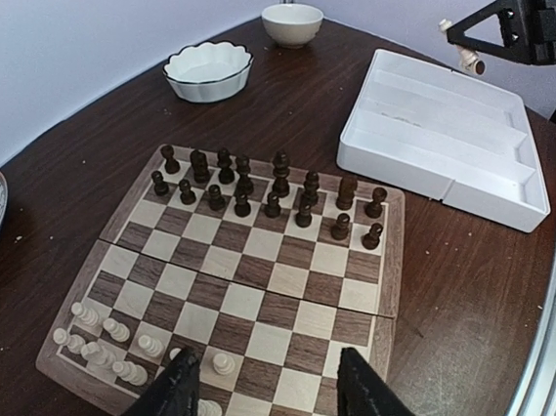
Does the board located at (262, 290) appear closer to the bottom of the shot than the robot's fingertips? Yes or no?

No.

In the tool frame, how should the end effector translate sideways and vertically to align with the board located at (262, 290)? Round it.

1 centimeter left / 10 centimeters down.

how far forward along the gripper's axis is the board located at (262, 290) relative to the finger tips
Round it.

15 centimeters forward.

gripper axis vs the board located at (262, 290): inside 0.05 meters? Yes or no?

no

